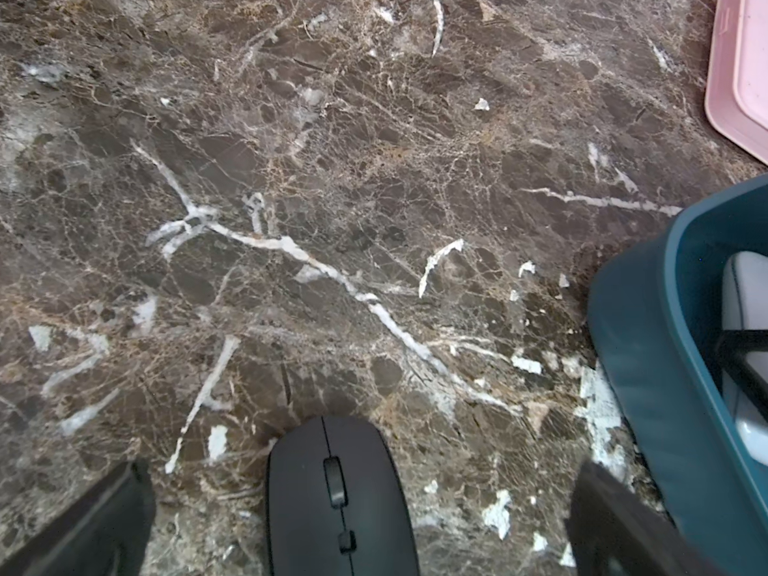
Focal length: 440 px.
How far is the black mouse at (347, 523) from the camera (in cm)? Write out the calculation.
True span ≈ 5.5 cm
Endpoints: (266, 526), (410, 521)
Apparent span = sqrt((410 - 266)^2 + (526 - 521)^2) = 144 px
Depth = focal length * true span / apparent span = 440 * 5.5 / 144 = 16.8 cm
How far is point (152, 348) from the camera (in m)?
0.189
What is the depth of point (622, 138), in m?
0.306
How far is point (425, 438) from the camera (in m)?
0.209
